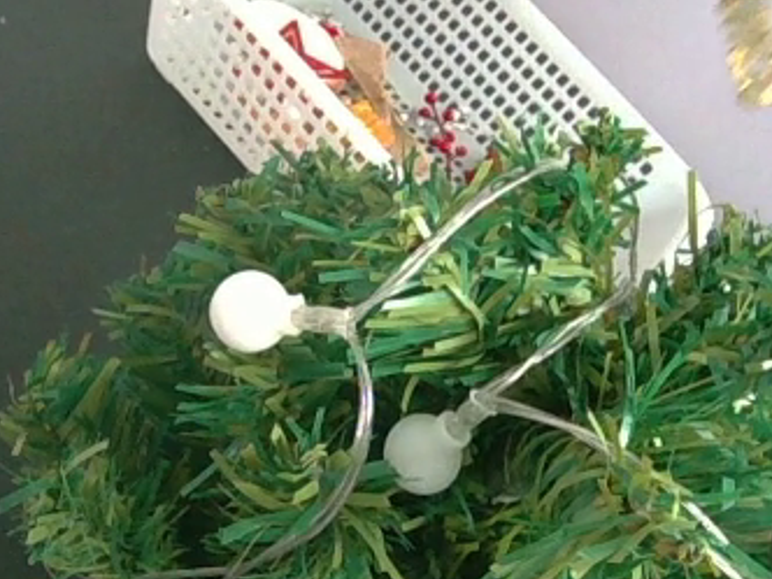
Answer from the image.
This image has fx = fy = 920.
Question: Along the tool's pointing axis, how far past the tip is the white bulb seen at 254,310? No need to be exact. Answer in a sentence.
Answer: Depth-wise, along the approach, the white bulb seen at 254,310 lies in front of the fingers by 3 inches.

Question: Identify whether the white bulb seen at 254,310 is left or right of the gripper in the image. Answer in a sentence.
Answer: The white bulb seen at 254,310 is positioned to the gripper's left.

